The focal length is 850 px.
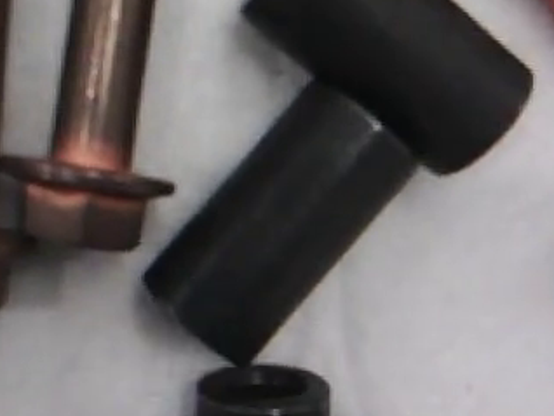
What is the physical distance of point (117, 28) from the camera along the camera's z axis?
0.10 meters

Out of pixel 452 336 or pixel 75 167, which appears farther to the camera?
pixel 452 336

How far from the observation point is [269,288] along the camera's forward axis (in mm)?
105

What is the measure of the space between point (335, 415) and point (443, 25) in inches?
2.23

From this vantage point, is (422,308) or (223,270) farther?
(422,308)

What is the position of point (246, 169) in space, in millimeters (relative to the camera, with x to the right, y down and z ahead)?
(-4, -5, 107)

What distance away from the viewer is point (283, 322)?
0.358 feet

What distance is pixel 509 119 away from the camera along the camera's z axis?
0.10 m

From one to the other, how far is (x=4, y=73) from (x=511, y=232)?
72mm

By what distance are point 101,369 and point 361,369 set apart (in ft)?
0.12

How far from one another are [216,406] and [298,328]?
0.76 inches

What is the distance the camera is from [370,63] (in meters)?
0.10

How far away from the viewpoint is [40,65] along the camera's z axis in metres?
0.11

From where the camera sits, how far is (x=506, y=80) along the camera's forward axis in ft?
0.35

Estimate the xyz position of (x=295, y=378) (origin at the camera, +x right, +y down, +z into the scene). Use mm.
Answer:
(2, 23, 117)

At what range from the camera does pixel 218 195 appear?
108 mm

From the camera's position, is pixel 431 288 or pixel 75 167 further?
pixel 431 288

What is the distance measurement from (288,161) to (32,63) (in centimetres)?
3.4

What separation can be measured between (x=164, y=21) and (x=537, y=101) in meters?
0.05

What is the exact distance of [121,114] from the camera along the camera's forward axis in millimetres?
100

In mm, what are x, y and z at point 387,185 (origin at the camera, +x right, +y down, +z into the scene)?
(14, -3, 107)
